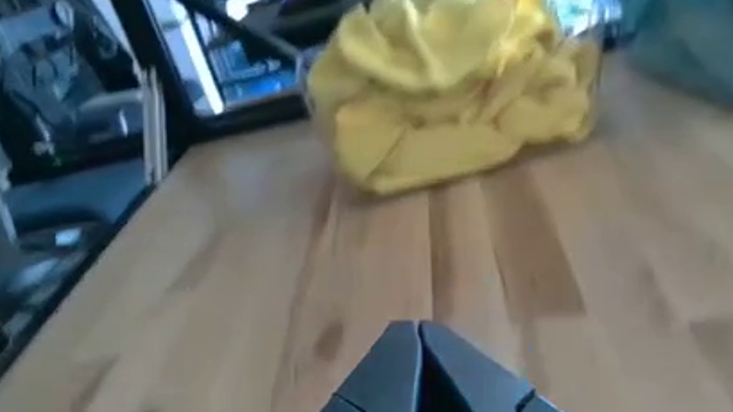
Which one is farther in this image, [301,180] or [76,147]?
[76,147]

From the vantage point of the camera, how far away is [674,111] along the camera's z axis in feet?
1.688

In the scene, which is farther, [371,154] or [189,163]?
[189,163]

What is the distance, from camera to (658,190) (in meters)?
0.410

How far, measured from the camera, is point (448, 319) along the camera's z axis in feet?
1.135

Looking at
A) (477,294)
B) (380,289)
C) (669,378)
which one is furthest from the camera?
(380,289)

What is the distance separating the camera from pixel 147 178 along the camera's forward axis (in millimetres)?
712

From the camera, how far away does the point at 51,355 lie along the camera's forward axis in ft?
1.384

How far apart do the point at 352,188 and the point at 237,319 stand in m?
0.186

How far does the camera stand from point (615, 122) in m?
0.523

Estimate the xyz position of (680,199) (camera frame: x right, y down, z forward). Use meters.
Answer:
(0.214, -0.004, 0.395)

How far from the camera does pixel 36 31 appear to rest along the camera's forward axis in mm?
833

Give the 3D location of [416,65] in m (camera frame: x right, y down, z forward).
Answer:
(0.039, -0.109, 0.463)

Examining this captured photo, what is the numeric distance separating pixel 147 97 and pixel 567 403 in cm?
65.7

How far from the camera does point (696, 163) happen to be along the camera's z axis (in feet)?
1.406

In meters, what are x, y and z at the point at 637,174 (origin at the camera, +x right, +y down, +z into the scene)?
(0.203, -0.023, 0.437)

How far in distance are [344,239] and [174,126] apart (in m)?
0.424

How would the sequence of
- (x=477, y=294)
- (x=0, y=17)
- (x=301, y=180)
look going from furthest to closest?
(x=0, y=17) → (x=301, y=180) → (x=477, y=294)

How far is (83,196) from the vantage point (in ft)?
2.431

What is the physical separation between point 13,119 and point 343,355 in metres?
0.710

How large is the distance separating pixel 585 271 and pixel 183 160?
55.8cm

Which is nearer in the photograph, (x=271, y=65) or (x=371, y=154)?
(x=371, y=154)

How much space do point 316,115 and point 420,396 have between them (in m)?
0.440
